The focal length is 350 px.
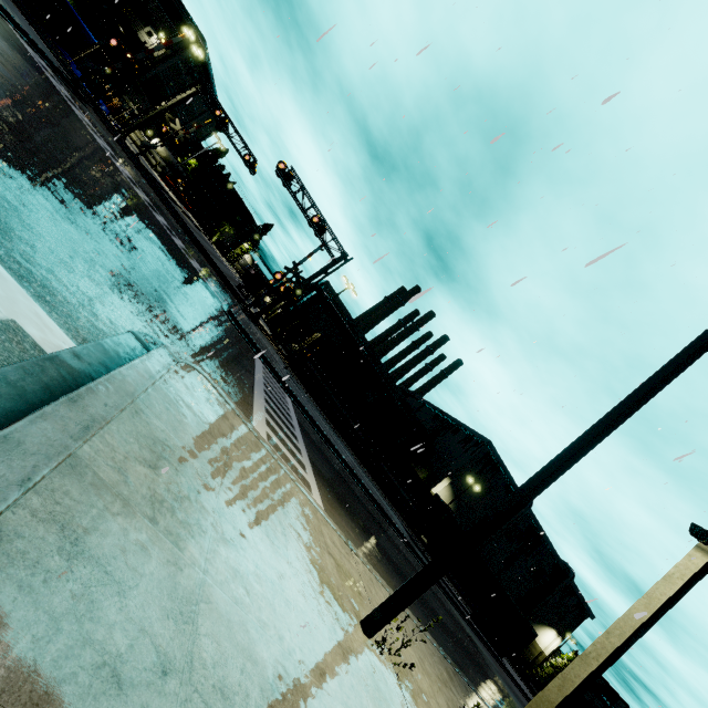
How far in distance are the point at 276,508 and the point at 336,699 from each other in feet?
7.24

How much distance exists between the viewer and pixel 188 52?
4456cm

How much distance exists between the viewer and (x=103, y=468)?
2.41m

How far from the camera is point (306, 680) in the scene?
9.55 ft

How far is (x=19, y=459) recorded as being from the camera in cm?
186

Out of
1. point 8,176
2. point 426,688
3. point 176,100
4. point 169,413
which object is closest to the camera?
point 169,413

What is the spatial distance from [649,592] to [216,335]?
11.6 meters

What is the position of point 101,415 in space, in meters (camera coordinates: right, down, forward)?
(-1.94, 0.47, 2.72)

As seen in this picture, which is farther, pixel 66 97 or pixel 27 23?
pixel 27 23

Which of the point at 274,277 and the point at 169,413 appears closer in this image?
the point at 169,413

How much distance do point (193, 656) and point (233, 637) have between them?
1.56 ft

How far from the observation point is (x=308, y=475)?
9727 millimetres

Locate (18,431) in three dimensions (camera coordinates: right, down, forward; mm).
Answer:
(-1861, 432, 1962)

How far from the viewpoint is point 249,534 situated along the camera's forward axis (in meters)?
3.69

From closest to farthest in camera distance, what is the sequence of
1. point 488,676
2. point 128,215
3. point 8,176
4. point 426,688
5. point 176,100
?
point 8,176, point 426,688, point 128,215, point 488,676, point 176,100

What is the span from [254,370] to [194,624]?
11829 millimetres

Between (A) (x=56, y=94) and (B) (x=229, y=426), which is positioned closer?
(B) (x=229, y=426)

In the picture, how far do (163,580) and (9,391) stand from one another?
1637mm

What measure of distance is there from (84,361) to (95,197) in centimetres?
752

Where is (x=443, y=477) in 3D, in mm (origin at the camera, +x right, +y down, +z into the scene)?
(12452, 17248, 49500)

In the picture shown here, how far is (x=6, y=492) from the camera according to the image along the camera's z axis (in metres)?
1.68

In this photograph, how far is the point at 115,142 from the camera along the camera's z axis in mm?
23375

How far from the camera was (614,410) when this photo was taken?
545 centimetres
